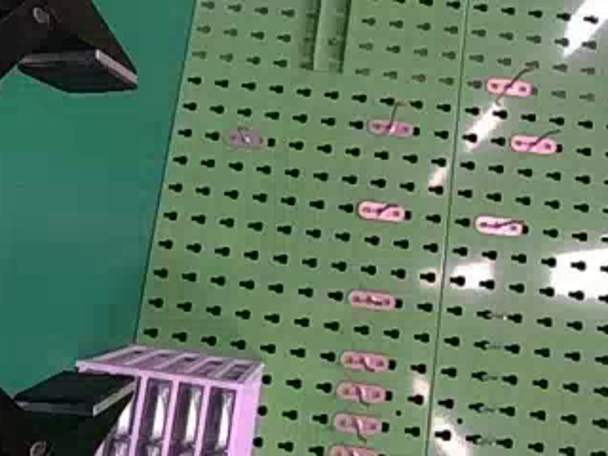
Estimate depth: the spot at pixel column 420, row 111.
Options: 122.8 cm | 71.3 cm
71.3 cm
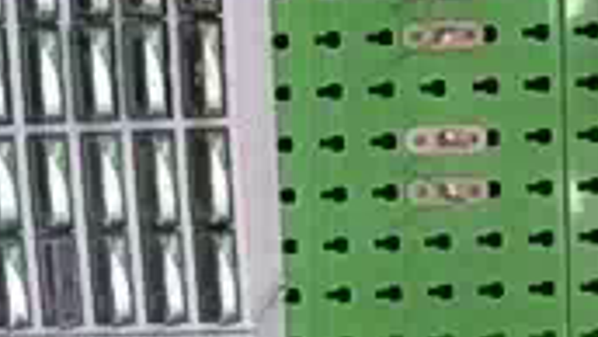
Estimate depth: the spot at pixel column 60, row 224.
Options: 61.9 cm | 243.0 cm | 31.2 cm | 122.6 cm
61.9 cm
